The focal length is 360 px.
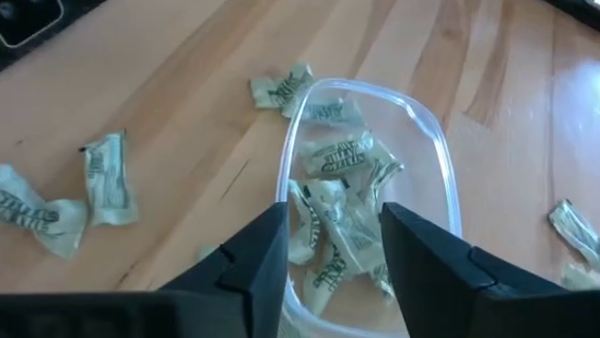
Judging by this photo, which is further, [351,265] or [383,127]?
[383,127]

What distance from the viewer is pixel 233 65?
0.864 feet

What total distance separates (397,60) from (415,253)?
10.52 inches

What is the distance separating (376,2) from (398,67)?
8.5 cm

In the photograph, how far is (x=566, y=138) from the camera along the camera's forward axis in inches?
12.91

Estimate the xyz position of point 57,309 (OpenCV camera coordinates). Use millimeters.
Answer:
(-23, 13, 35)

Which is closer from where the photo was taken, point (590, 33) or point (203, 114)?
point (203, 114)

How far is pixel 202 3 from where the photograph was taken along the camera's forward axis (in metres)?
0.284

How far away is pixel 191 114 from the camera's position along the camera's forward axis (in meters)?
0.235

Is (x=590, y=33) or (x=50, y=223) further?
(x=590, y=33)

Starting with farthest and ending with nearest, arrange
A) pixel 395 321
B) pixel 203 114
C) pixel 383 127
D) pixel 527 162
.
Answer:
pixel 527 162 → pixel 383 127 → pixel 203 114 → pixel 395 321

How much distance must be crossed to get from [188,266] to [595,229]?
0.313 meters

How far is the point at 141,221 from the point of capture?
19.5 centimetres

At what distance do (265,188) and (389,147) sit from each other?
0.328 feet

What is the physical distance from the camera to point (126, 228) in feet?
0.629

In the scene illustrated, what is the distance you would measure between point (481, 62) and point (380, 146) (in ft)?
0.618

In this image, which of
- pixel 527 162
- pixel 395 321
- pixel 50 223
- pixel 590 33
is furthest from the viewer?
pixel 590 33

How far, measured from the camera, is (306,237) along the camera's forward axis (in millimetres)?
197

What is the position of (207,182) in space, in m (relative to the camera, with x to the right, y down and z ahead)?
(-0.055, 0.008, 0.215)

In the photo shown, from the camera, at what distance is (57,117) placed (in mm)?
210

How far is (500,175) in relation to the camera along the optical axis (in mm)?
282

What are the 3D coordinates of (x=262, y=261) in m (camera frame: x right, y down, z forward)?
(-0.007, 0.018, 0.069)
